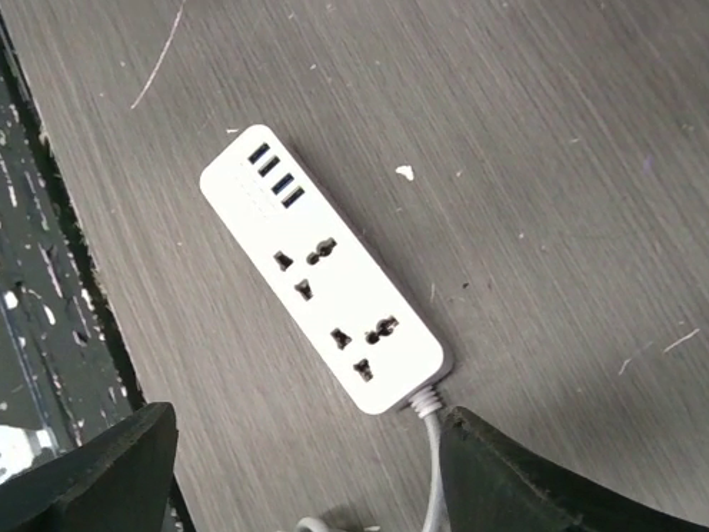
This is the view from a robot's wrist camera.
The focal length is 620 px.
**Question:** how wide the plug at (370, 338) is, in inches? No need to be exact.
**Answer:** ~2 inches.

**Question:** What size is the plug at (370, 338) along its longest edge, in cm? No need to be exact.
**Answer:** ~16 centimeters.

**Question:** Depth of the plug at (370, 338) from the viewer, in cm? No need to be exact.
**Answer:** ~29 centimeters.

